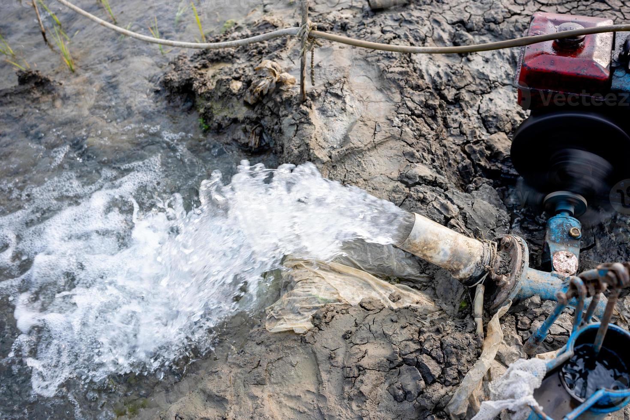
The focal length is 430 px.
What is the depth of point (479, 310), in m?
2.123
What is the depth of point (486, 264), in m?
2.229
